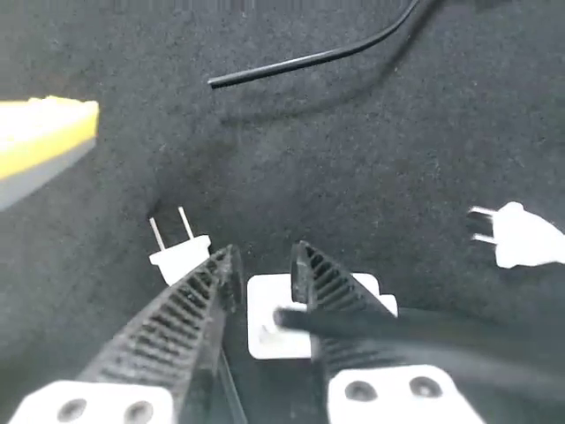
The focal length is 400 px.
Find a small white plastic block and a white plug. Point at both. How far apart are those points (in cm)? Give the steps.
Small white plastic block: at (269, 291), depth: about 15.9 cm
White plug: at (526, 240), depth: about 15.2 cm
Gap across the image: about 9.9 cm
Depth gap = 15.9 - 15.2 = 0.7 cm
Total distance = sqrt(gap across the image^2 + depth gap^2) = sqrt(9.9^2 + 0.7^2) = 9.9 cm
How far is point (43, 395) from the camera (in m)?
0.07
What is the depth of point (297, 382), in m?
0.16
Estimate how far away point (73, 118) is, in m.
0.09
